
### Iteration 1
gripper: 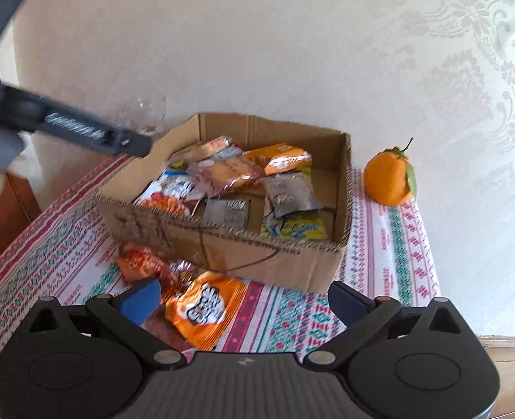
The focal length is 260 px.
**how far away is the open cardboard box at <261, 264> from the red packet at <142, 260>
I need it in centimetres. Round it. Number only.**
12

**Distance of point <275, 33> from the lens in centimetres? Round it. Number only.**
35


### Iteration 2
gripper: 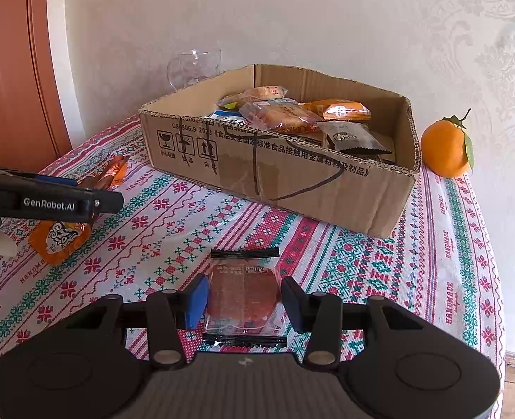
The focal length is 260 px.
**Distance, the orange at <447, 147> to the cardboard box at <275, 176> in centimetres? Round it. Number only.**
26

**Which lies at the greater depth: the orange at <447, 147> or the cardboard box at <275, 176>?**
orange

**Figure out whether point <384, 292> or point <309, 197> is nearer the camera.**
point <384, 292>

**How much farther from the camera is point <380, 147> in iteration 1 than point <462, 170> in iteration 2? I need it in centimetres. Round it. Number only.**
14

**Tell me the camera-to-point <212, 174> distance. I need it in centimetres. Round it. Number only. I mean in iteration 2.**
23


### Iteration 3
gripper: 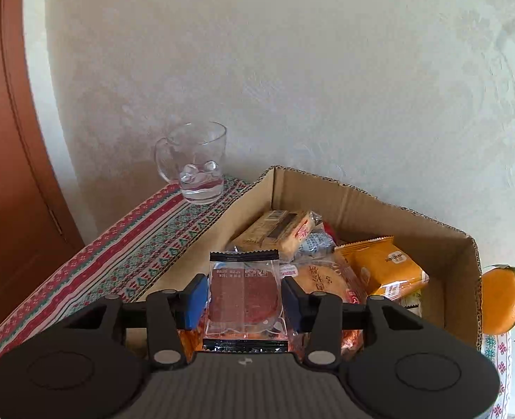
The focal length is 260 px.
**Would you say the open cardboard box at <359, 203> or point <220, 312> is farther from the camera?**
open cardboard box at <359, 203>

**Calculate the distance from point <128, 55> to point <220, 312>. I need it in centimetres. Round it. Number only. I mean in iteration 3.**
45

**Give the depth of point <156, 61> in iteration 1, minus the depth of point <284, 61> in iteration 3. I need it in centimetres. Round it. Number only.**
16

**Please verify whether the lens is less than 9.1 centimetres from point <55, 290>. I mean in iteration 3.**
no

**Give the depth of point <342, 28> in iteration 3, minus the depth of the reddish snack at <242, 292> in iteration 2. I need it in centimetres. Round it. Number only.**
7

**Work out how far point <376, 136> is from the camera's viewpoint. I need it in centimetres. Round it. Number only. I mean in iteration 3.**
27

